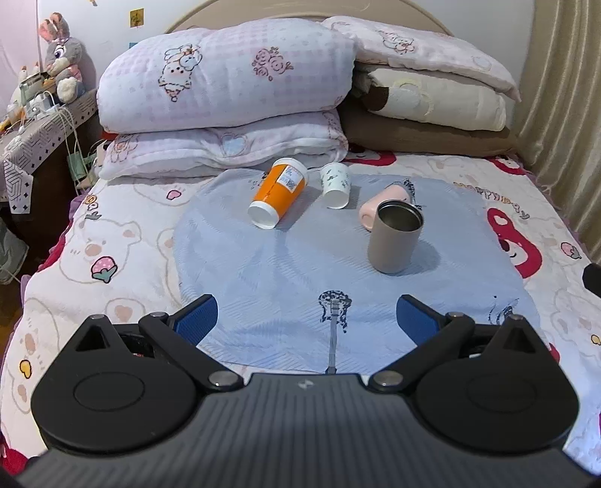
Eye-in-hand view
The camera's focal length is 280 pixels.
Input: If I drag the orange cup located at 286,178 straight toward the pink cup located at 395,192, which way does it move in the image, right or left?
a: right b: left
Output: a: right
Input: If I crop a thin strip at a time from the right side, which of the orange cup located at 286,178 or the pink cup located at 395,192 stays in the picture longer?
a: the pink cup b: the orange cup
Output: b: the orange cup
